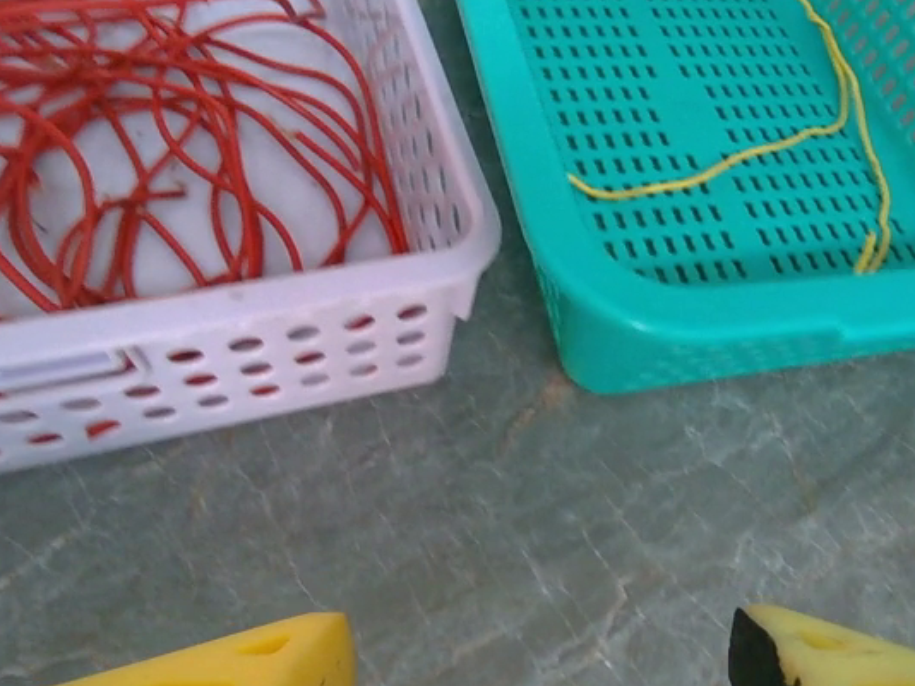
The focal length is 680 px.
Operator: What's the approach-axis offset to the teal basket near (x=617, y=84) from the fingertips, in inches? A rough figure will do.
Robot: 11
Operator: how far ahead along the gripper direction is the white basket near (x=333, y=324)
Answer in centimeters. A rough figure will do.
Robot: 10
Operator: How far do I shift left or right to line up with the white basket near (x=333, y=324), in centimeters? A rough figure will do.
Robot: left 5
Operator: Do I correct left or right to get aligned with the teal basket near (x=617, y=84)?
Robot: right
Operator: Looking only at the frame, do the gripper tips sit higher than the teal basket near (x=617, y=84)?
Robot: no
